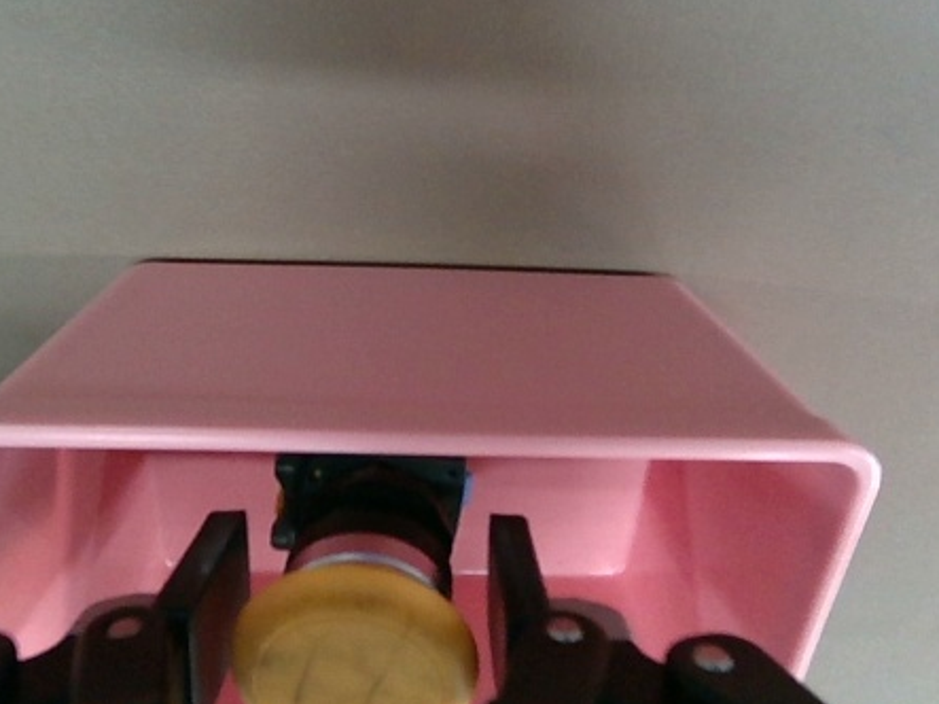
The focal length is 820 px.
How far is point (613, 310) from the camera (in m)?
0.169
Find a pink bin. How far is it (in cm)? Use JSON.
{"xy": [692, 503], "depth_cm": 18.4}
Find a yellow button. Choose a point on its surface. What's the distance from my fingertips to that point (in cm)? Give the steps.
Where the fingertips would meet: at (373, 560), depth ≈ 16.4 cm
Yellow button: at (352, 660), depth ≈ 12.2 cm
Forward = object depth − fingertip depth = 12.2 − 16.4 = -4.2 cm
Right of the fingertips ≈ 0.0 cm
Down from the fingertips ≈ 0.0 cm
Total distance = √(forward² + right² + down²) = √((-4.2)² + 0.0² + 0.0²) = 4.2 cm
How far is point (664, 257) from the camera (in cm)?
18.6
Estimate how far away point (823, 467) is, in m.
0.133
